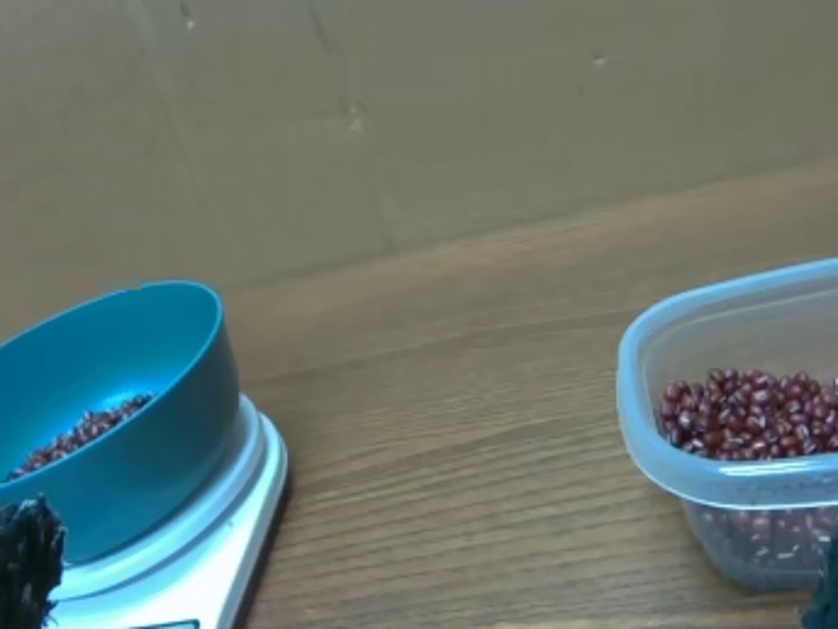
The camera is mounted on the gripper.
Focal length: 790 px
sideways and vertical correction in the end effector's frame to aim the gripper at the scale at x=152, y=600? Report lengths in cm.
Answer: 12.9 left, then 20.6 down
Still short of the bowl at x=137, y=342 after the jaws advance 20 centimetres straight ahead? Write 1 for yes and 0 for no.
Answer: 1
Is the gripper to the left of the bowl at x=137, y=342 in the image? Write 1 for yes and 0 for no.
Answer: 0
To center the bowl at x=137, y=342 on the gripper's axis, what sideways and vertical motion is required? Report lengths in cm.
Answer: 18.1 left, then 16.3 down
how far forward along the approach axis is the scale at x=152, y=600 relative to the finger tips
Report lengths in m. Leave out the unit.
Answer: 0.176
